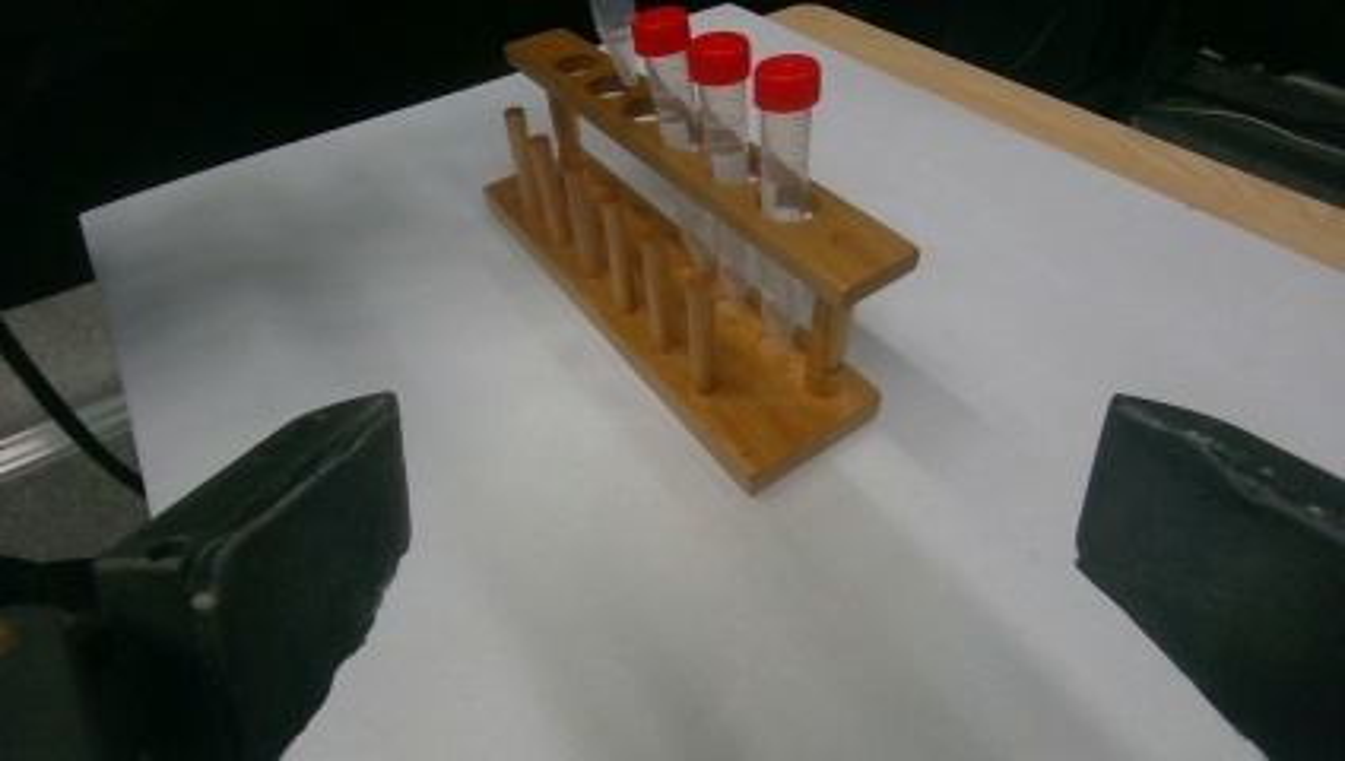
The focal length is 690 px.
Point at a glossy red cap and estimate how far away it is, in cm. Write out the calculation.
Pixel: (788, 90)
Edges: (756, 82), (820, 82)
Apparent size = 820 - 756 = 64 px
Actual size ≈ 1.9 cm
Distance from the camera = focal length × actual size / apparent size = 690 × 1.9 / 64 = 20.5 cm
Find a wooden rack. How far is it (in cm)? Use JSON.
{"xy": [769, 401], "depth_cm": 27.5}
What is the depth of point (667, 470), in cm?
27.3
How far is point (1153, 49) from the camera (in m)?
1.353
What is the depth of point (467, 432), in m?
0.290
